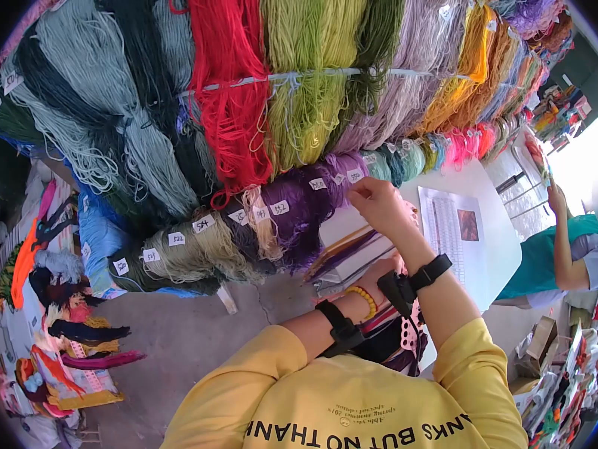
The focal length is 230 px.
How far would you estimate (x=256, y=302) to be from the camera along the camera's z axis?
1.266 m

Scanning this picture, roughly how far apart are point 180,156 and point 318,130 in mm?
176

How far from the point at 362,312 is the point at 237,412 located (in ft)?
0.740

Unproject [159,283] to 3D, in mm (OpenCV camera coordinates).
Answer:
(-227, 94, 317)

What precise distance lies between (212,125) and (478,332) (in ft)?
1.284

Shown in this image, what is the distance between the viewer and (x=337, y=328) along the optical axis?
0.969 ft

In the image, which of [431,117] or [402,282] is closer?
[402,282]

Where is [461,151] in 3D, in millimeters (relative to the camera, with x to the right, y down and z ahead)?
(454, -210, 504)

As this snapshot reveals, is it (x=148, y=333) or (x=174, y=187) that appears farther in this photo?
(x=148, y=333)

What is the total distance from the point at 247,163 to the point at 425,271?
0.888 ft

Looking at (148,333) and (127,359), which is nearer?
(127,359)

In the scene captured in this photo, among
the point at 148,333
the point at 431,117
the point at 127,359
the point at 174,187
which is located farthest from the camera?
the point at 148,333

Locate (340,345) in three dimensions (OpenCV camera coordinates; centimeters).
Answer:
(6.7, 19.4, 32.8)

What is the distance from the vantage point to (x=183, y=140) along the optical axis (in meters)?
0.210

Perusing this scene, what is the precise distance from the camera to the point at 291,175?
0.362 meters

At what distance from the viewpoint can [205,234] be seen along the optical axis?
0.309m

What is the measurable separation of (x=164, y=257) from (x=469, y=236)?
0.649 m

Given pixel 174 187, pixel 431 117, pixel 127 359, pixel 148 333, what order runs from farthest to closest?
1. pixel 148 333
2. pixel 127 359
3. pixel 431 117
4. pixel 174 187

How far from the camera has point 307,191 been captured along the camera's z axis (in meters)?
0.358

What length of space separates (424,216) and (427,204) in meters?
0.033

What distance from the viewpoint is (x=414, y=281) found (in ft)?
0.918

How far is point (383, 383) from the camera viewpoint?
237 mm

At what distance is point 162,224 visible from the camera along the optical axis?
31.1cm
